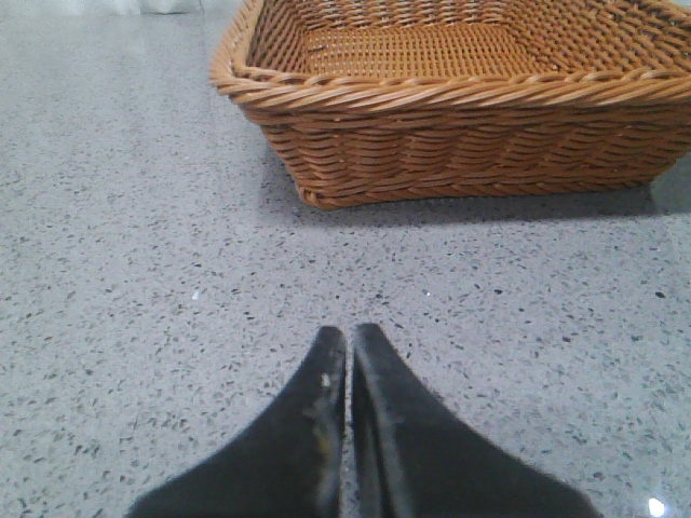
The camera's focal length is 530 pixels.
the spot at pixel <92, 253> z distance from camera (cm): 22
the brown basket at <464, 140> z-depth (cm): 21
depth to the spot at pixel <300, 251> (cm): 22
the spot at pixel <92, 253> ↔ the brown basket at <464, 140> distance (cm): 16
the spot at pixel <202, 304> z distance from camera (cm): 20
